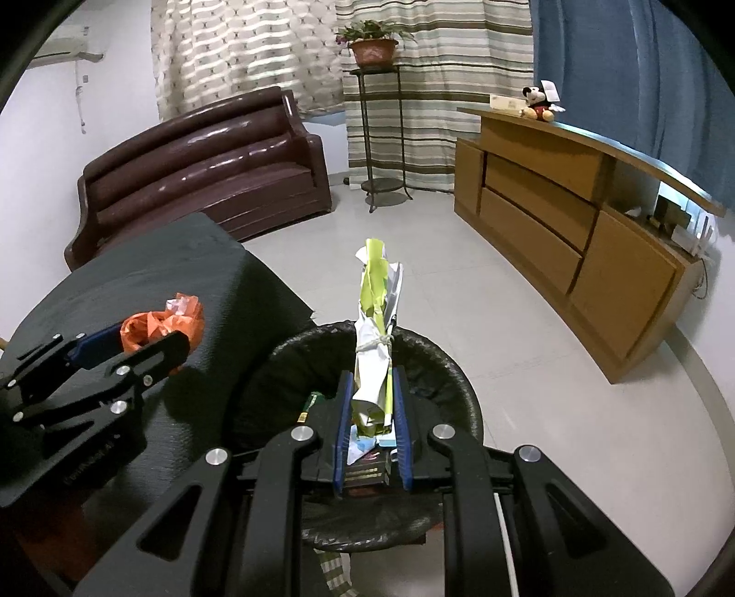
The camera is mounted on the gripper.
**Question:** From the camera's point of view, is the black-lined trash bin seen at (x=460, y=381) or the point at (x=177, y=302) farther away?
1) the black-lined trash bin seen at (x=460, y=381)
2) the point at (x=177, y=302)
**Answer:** 1

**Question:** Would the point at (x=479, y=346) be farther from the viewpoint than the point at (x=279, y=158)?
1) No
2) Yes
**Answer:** 1

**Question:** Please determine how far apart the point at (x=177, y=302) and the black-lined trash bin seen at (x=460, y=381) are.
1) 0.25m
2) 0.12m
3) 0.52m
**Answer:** 1

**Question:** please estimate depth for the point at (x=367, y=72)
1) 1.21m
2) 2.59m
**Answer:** 1

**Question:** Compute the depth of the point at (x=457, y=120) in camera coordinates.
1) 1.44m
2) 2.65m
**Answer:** 1

